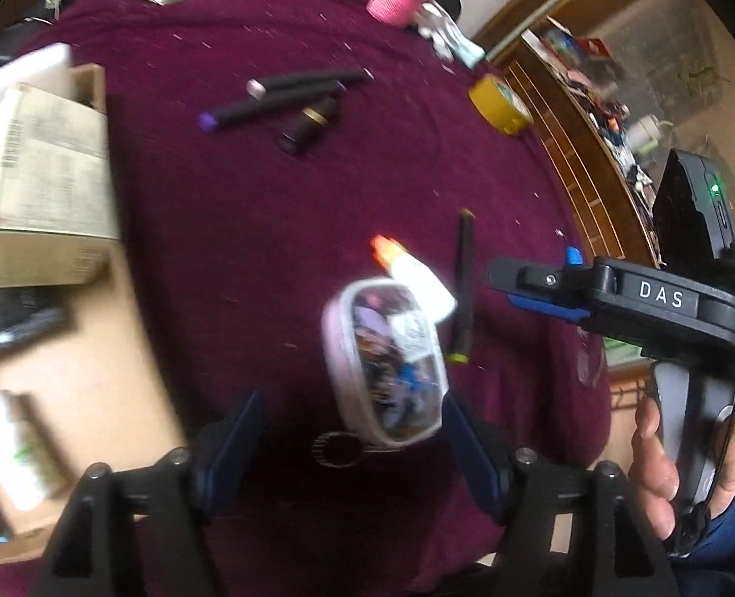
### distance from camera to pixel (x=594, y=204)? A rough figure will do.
81 centimeters.

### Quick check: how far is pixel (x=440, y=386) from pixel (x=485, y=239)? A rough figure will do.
I'd say 19 centimeters.

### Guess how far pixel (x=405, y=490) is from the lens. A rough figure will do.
The camera is 19 centimeters from pixel (x=405, y=490).

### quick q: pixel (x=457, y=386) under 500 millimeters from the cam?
Yep

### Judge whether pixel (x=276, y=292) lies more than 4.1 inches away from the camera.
Yep

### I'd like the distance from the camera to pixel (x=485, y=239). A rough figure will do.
31 centimeters.

